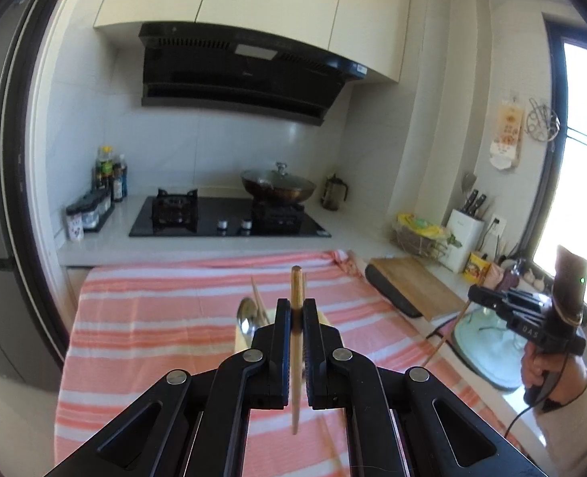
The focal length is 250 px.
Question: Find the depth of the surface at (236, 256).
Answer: ~28.8 inches

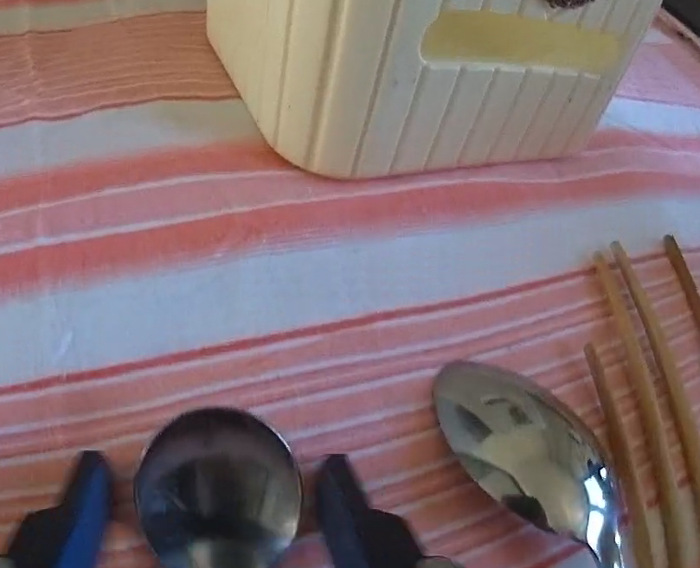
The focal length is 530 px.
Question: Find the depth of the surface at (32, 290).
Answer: ~5.0 inches

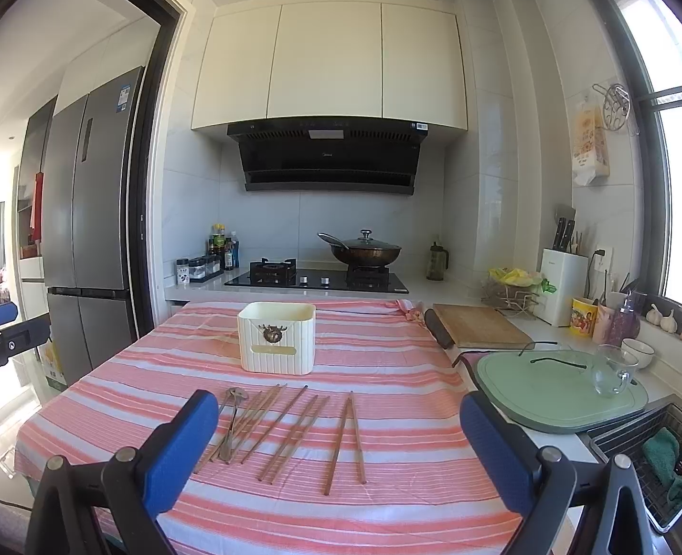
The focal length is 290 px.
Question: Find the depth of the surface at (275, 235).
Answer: ~62.8 inches

